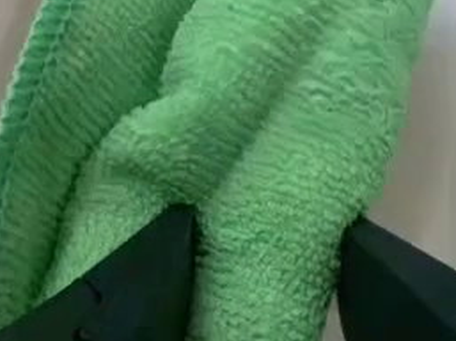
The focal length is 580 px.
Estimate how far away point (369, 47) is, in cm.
10.6
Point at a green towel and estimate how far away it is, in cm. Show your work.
Location: (206, 93)
Opposite edges: (28, 42), (391, 154)
Apparent span = √((391 − 28)² + (154 − 42)²) = 380 px
Physical span ≈ 6.9 cm
Depth = focal length × physical span ÷ apparent span = 580 × 6.9 ÷ 380 = 10.5 cm
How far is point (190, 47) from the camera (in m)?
0.107
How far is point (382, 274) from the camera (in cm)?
8.2
